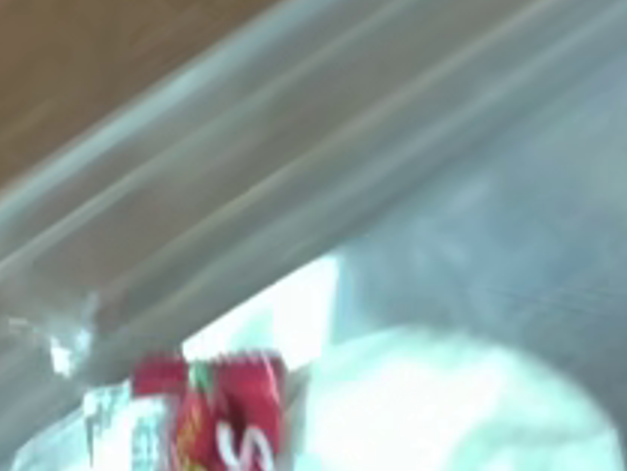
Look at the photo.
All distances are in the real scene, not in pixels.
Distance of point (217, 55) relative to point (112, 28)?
13.9 centimeters.
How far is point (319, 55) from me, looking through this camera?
18.1 centimeters.
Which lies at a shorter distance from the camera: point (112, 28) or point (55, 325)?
Point (55, 325).
